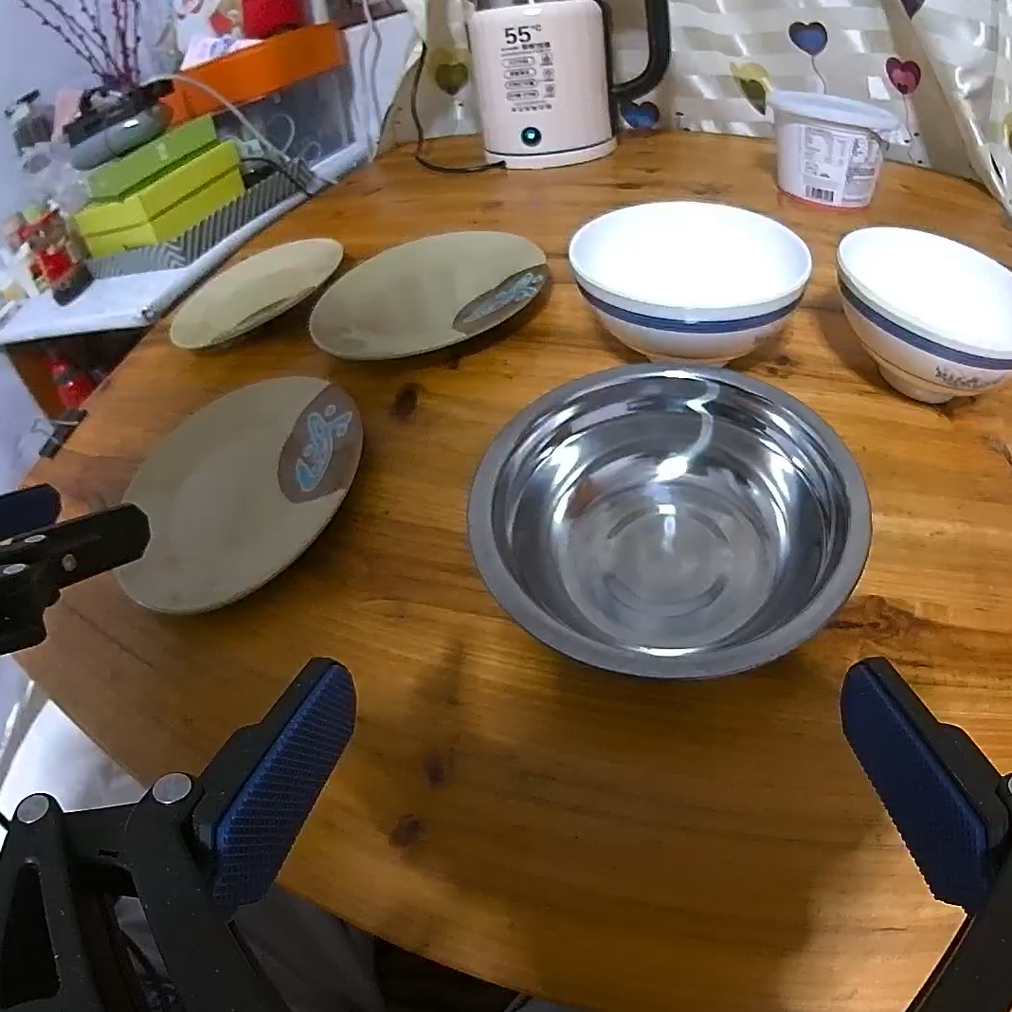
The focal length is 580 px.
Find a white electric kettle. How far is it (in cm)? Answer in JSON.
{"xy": [539, 31], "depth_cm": 41.6}
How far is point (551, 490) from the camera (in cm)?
21.0
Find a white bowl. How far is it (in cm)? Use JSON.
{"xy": [945, 348], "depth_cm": 20.5}
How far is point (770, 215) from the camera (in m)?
0.414
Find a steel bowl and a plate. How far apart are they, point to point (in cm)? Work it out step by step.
Steel bowl: at (671, 523), depth: about 22.1 cm
Plate: at (240, 489), depth: about 25.1 cm
Gap in the image plane: about 20.5 cm
Depth gap = 25.1 - 22.1 = 3.0 cm
Distance = sqrt(gap in the image plane^2 + depth gap^2) = sqrt(20.5^2 + 3.0^2) = 20.7 cm
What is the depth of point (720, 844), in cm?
14.6
